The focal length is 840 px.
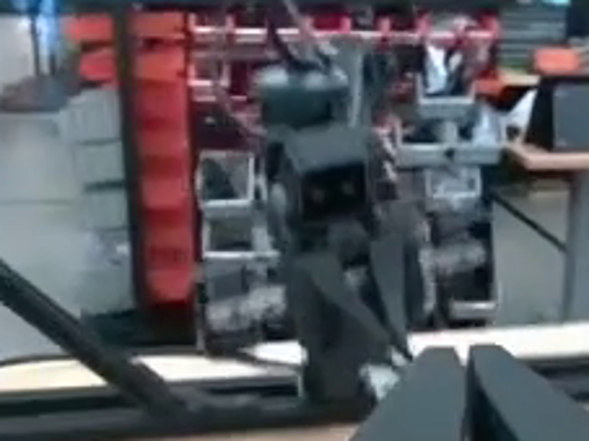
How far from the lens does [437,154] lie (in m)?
2.150

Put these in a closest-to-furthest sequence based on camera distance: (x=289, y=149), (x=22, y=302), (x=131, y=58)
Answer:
(x=289, y=149), (x=22, y=302), (x=131, y=58)

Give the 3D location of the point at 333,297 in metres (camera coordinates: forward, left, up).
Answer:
(0.454, -0.022, -0.041)

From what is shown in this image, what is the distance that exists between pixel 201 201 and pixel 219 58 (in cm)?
39.1

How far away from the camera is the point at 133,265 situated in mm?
2691

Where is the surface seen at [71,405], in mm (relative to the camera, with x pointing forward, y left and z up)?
(723, 185, -156)

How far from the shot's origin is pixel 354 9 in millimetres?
2168

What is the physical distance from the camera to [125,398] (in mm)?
721

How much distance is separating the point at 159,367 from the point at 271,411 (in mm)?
152

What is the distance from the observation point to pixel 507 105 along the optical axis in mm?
2522

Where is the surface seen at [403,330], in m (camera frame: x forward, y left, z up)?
(0.432, -0.057, -0.057)

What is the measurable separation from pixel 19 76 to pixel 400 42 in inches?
134.47

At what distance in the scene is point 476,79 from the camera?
2.210m

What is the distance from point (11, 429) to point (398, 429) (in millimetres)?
671

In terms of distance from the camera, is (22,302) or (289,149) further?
(22,302)

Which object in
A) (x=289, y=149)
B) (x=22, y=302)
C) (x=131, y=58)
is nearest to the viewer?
(x=289, y=149)

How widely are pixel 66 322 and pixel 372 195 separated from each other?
0.957 ft

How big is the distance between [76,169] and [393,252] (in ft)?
7.997

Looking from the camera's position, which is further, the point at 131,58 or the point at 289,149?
the point at 131,58

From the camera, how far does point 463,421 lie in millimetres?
80

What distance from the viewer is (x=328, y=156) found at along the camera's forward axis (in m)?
0.481

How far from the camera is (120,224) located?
2.750m
